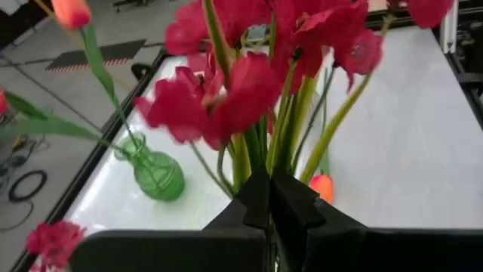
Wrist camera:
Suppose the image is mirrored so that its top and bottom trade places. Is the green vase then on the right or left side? left
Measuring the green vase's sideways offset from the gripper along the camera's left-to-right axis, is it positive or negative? negative
